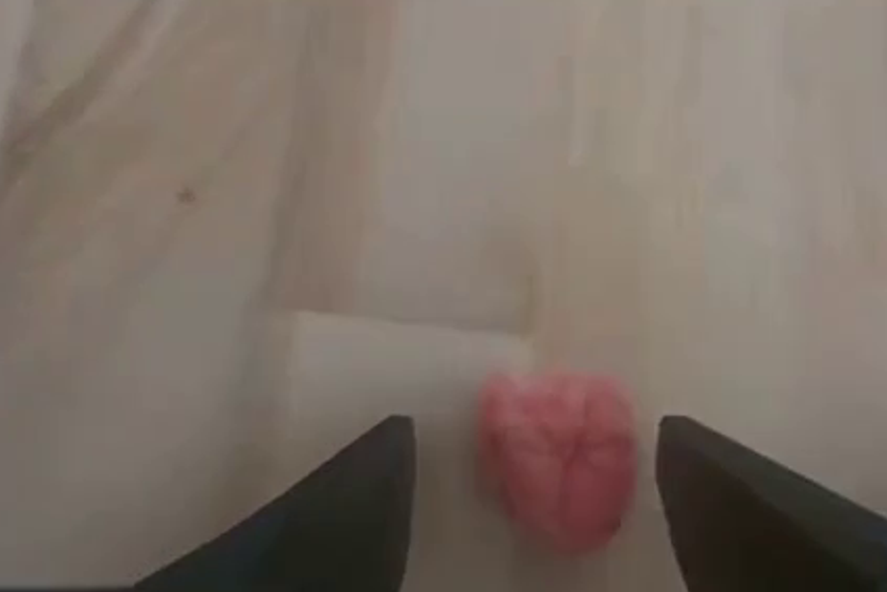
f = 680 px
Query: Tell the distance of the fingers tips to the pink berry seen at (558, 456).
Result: 0.4cm.
